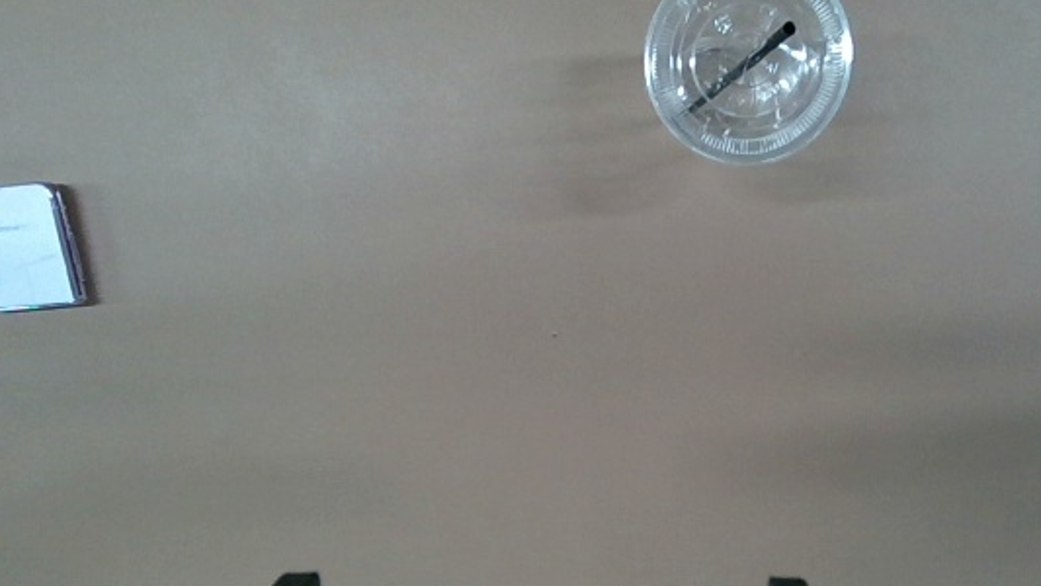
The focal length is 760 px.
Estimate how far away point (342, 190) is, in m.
0.522
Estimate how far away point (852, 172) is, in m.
0.502
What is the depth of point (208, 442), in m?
0.562
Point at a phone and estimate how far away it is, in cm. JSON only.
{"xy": [26, 247], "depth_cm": 52.9}
